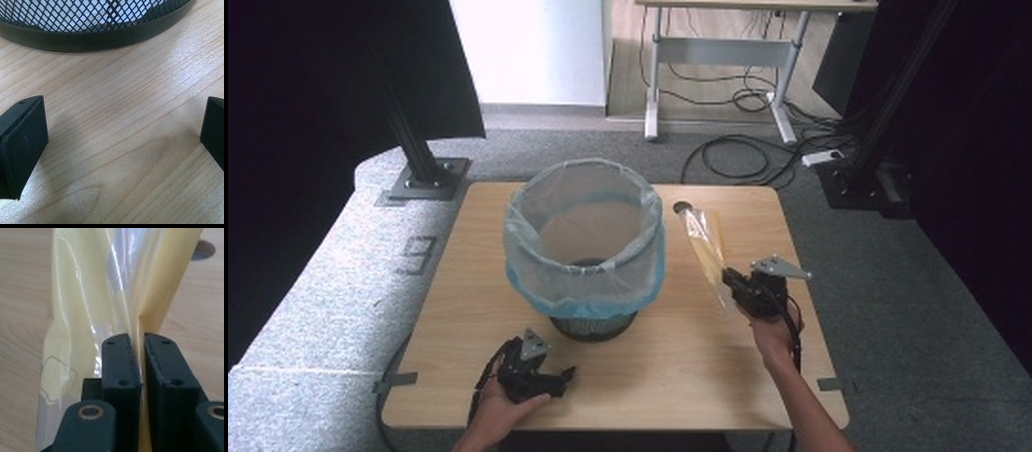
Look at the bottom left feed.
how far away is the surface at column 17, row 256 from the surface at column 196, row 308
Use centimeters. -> ~23.4 centimeters
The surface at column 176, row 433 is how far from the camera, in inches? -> I'd estimate 2.8 inches.
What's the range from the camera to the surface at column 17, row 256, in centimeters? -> Maybe 39.8 centimeters.
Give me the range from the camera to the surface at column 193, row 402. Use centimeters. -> Roughly 7.0 centimeters.
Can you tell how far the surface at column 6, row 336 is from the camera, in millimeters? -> I'd say 293 millimeters.
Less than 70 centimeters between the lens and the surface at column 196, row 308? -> yes
